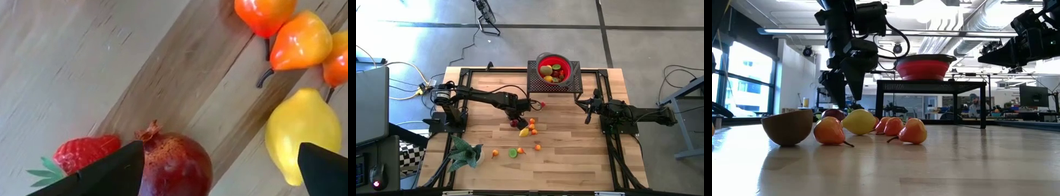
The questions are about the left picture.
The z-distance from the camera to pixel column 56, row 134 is 15 centimeters.
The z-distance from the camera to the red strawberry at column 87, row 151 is 13 centimeters.
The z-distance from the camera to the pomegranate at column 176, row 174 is 12 centimeters.
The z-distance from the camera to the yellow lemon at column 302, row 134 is 13 centimeters.
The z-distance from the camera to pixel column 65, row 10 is 14 centimeters.
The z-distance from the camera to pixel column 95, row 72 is 15 centimeters.
